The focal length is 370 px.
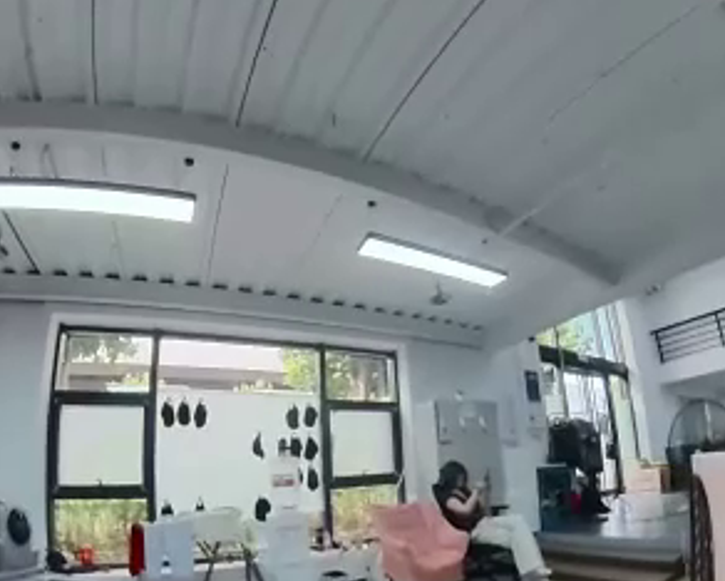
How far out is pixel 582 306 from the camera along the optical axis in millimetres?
3555

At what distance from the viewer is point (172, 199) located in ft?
6.30

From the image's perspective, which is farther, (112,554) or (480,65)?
(112,554)

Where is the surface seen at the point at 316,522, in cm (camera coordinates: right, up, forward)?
(-52.0, -230.0, 328.9)

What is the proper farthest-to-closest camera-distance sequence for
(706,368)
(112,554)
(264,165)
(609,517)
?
(706,368), (609,517), (112,554), (264,165)

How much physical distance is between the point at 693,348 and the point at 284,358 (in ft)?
24.08

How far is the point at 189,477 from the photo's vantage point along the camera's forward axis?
9.941 ft

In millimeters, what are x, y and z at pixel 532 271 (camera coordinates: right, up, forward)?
(1604, 238, 3459)

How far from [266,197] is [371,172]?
729 mm

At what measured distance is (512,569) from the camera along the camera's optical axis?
2.58m

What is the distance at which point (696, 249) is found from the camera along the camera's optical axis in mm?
2616

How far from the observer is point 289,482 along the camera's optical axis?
2840 mm

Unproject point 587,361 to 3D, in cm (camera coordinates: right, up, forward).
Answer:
(380.1, -101.7, 565.0)

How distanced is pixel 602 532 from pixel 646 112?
3.62 meters

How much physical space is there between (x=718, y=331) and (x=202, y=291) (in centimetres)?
819.2

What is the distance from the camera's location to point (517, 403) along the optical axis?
4.67 m

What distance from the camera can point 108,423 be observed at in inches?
114.65

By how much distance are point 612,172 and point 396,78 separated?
153.0 cm

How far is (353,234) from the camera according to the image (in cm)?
297.2

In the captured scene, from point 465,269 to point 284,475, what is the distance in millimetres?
2203

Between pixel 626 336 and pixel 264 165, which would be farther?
pixel 626 336

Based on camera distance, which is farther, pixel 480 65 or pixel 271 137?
pixel 271 137

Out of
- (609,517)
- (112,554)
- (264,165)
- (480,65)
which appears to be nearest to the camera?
(480,65)
